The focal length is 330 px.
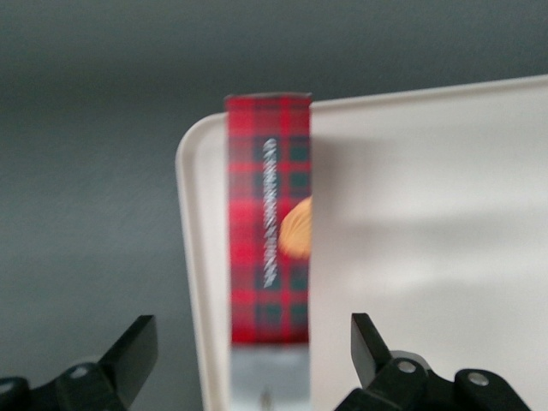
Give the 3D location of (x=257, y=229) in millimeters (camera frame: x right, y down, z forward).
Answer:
(-9, 9, 153)

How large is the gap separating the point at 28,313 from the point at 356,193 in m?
0.284

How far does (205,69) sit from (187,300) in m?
0.184

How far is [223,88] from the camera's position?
261 millimetres

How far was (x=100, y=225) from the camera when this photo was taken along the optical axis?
0.268m

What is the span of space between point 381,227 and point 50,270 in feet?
0.886

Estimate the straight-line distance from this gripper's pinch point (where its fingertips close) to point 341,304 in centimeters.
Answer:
11.8

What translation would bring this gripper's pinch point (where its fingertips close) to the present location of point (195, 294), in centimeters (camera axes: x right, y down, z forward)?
(-5.1, 1.4, 9.7)

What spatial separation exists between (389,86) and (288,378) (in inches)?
8.53

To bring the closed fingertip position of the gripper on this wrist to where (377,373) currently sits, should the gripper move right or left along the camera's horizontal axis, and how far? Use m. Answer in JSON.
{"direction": "right", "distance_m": 0.046}

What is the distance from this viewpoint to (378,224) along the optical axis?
0.258 m

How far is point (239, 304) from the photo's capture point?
15.4 centimetres

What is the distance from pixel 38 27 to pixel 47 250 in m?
0.179

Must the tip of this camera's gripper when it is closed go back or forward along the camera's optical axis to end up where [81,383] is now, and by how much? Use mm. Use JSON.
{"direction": "back", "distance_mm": 65}

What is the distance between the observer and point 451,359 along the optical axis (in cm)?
25.9

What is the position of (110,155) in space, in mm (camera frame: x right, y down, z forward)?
(-133, -44, 266)

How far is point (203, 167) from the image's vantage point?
0.261 metres

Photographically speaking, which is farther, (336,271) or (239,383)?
(336,271)

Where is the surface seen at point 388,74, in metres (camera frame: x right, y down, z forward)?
(0.086, -0.104, 0.255)

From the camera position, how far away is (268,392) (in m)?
0.153

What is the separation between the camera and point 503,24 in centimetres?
25.0

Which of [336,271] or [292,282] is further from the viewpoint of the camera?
[336,271]

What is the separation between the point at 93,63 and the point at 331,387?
321mm

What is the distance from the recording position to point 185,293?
0.267 meters
